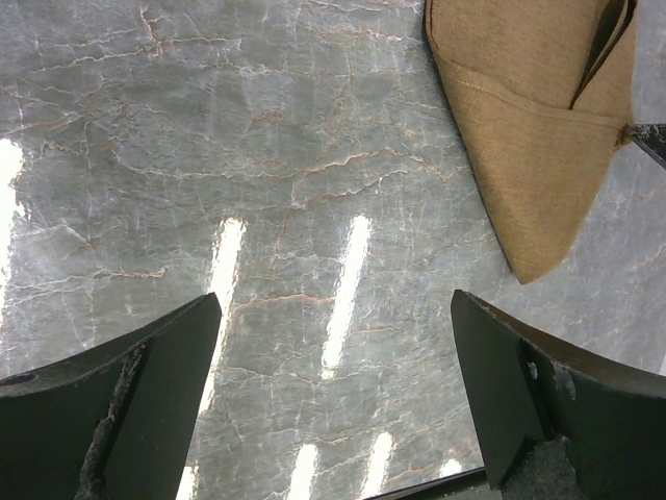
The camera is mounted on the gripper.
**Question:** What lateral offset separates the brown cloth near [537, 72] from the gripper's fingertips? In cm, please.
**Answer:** 18.1 centimeters to the right.

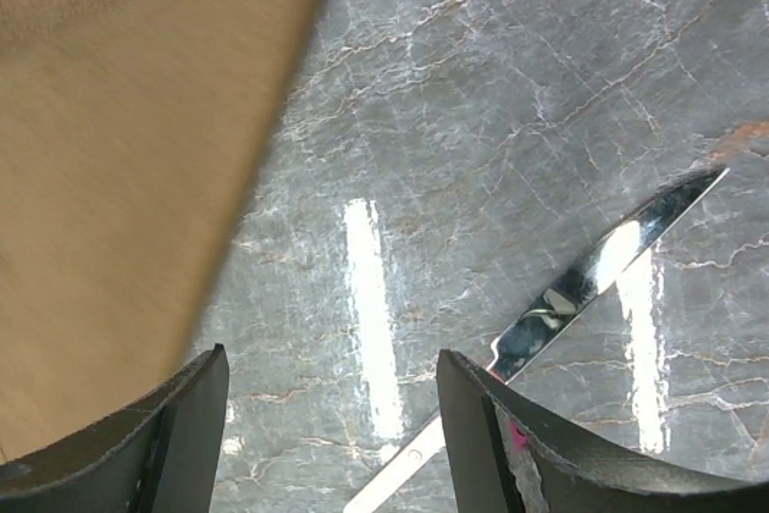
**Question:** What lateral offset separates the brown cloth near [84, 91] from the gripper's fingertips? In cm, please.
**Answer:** 13.9 centimeters to the left.

